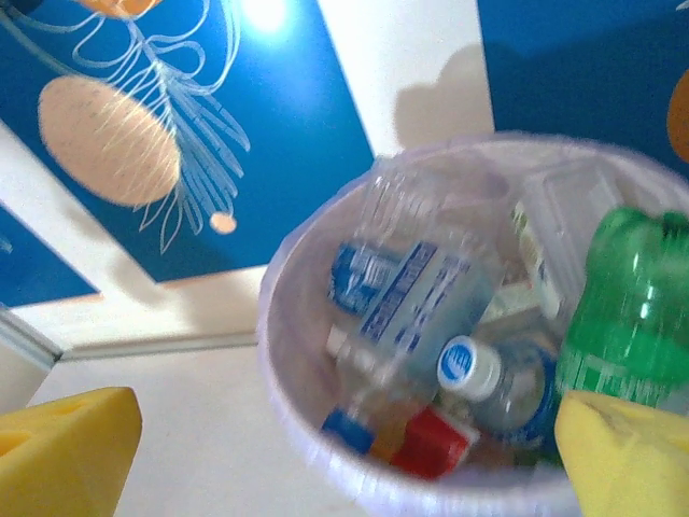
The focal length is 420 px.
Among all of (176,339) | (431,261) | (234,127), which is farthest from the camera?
(176,339)

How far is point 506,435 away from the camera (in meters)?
0.240

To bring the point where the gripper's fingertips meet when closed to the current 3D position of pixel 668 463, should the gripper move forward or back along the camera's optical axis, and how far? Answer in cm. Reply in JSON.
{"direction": "back", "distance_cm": 3.0}

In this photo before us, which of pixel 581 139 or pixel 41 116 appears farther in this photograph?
pixel 41 116

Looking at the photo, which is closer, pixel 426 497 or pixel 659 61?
pixel 426 497

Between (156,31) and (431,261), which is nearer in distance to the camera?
(431,261)

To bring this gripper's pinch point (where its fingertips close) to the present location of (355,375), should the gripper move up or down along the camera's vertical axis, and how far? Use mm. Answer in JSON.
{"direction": "down", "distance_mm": 42}

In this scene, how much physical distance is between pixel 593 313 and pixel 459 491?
0.104 m

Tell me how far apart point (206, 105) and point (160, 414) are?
47.8 centimetres

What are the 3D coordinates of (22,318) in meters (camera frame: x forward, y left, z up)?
(0.835, 0.639, -0.119)

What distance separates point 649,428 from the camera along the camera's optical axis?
72 millimetres

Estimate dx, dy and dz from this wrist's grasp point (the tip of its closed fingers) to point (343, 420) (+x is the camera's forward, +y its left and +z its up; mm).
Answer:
(172, 0, -69)

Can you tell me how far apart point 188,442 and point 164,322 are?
242 millimetres

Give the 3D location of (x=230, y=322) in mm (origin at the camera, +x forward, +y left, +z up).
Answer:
(730, 192, -110)

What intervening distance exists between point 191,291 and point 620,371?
2.032 ft

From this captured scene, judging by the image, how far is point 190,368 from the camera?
70.4cm

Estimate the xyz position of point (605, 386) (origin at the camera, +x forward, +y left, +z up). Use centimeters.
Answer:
(19.2, -12.1, -5.8)

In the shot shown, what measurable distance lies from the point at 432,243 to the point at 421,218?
0.178 feet

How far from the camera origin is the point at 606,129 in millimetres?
397

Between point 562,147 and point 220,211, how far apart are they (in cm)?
40.4

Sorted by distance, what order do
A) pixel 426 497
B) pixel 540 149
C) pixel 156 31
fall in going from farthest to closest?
pixel 156 31 → pixel 540 149 → pixel 426 497

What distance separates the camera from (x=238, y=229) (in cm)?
56.9

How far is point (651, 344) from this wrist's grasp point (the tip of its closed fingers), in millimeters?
156

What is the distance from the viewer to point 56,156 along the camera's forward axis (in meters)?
0.522

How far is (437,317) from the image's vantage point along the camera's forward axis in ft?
0.852

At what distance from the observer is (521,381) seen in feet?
0.800

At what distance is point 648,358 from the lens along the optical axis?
0.180 metres
